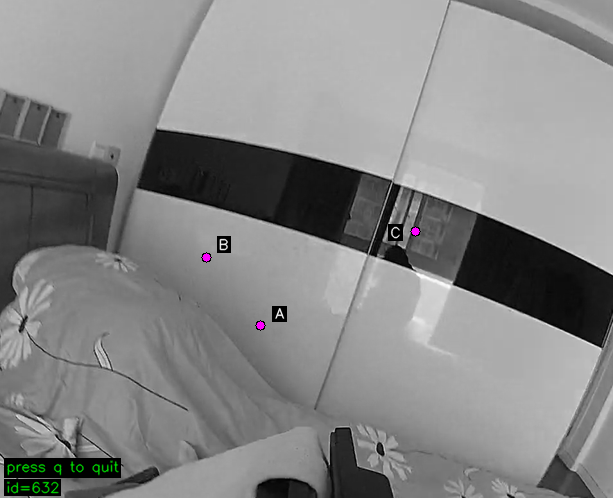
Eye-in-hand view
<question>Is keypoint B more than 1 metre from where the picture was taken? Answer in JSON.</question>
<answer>{"result": true}</answer>
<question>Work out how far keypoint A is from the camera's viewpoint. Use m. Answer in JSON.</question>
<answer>{"result_m": 1.54}</answer>
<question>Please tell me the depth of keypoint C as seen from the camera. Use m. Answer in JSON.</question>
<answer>{"result_m": 1.43}</answer>
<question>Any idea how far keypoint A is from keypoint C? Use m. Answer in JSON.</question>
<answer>{"result_m": 0.71}</answer>
